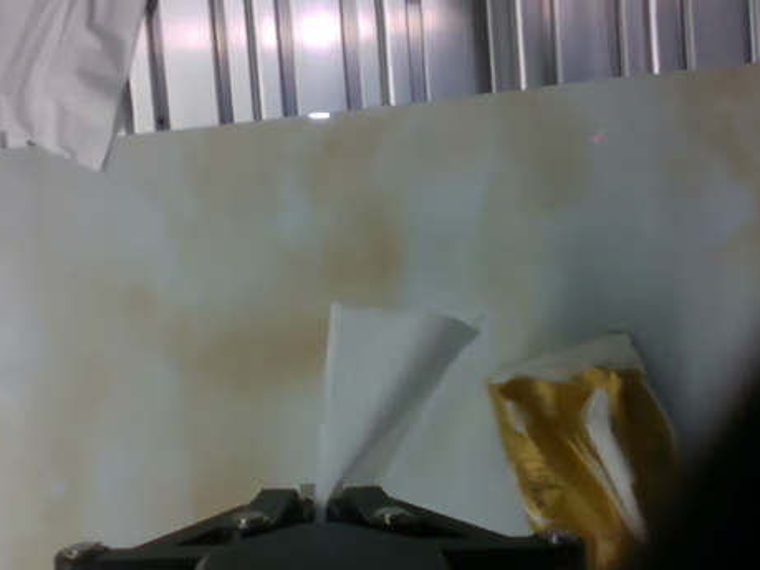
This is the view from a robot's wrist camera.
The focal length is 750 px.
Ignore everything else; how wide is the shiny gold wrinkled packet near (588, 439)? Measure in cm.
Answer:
9.1 cm or so.
